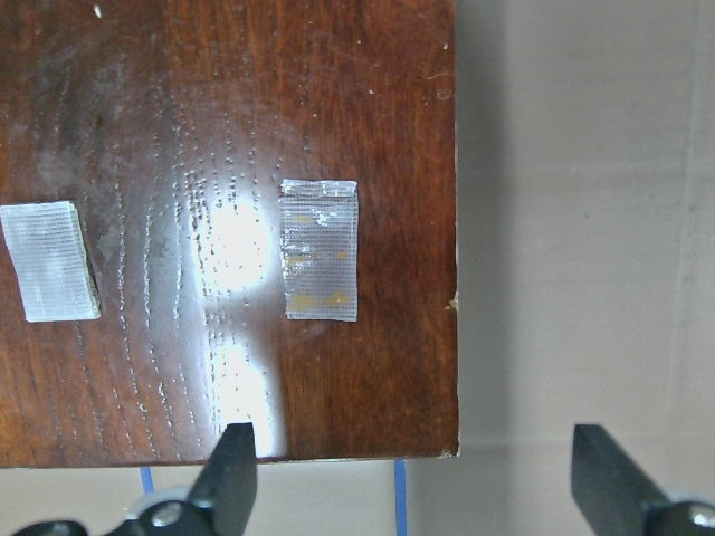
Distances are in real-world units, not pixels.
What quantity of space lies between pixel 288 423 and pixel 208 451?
1.64 inches

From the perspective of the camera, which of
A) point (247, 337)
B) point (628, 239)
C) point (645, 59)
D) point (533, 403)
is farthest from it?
point (533, 403)

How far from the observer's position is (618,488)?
0.368ft

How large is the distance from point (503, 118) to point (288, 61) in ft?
0.800

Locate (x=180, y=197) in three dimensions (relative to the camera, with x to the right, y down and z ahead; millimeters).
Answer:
(-77, -29, 216)

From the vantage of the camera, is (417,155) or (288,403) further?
(288,403)

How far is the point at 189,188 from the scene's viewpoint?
0.706 ft

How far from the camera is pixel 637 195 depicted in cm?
41.3

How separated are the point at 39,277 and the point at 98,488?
0.371 meters

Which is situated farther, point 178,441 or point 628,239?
point 628,239

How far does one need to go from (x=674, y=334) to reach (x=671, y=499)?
39.5 cm

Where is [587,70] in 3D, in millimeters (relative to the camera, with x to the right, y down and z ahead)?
(166, -148, 392)

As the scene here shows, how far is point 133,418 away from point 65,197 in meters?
0.104

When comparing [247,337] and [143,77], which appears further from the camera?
[247,337]

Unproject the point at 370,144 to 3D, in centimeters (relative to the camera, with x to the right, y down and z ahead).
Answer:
(0.1, -4.9, 20.9)

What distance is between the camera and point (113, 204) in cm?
21.7

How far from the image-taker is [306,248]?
8.59 inches

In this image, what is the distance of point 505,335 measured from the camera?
0.445m

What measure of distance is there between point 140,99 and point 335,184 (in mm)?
85

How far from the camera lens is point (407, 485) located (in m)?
0.486

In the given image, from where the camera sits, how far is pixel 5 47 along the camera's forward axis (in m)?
0.204

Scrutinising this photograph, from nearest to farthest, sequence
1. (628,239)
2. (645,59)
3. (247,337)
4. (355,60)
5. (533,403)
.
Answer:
(355,60) → (247,337) → (645,59) → (628,239) → (533,403)

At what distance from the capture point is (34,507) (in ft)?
1.677
